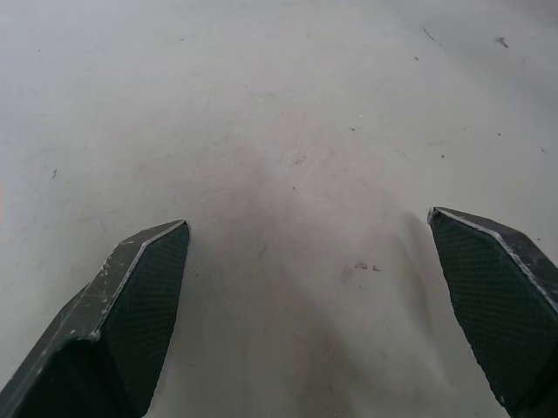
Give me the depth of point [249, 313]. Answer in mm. 95 mm or so.
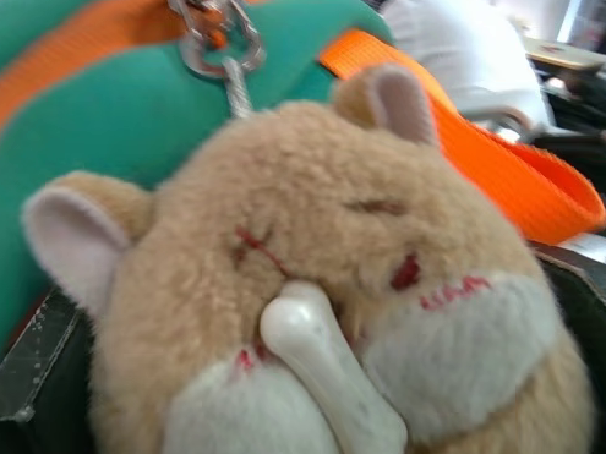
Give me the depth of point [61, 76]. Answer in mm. 95 mm or so.
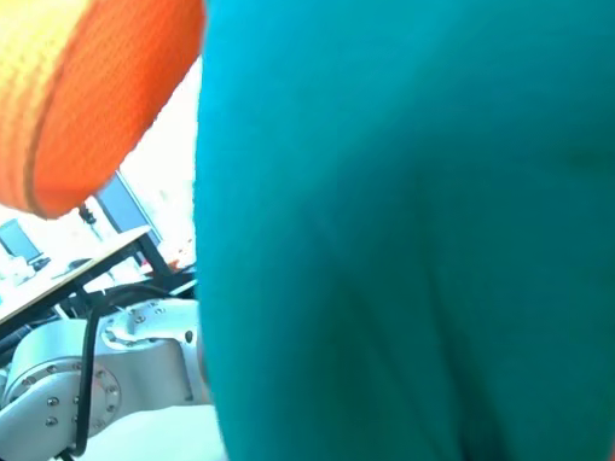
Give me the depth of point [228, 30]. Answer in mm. 53 mm or so.
